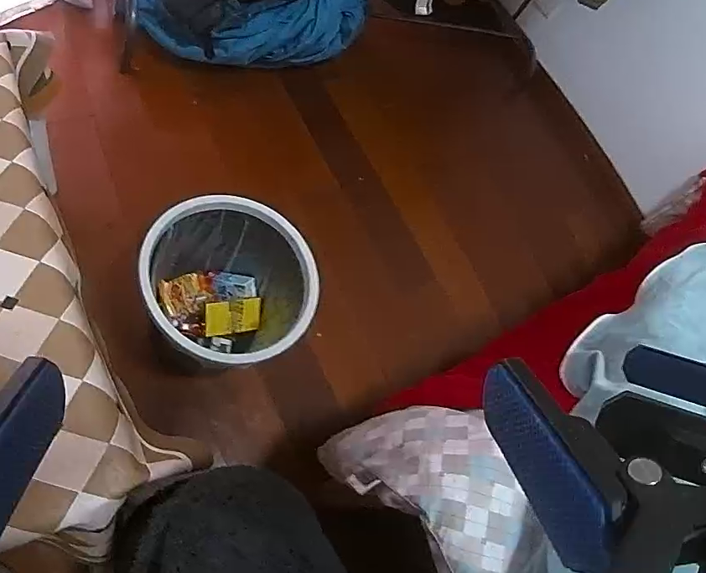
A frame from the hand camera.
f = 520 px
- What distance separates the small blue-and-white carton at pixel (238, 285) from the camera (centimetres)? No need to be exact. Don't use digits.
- Eighty-two centimetres
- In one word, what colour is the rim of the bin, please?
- White
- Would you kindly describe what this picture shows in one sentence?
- A bin with some packaging inside stands on a wooden floor, with checked fabric to the left, red and pale fabrics to the right, and a blue bundle at the top.
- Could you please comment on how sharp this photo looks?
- The photo is a little soft, with fine details slightly blurred.
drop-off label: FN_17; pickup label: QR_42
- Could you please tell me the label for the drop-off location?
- The drop-off label is FN_17.
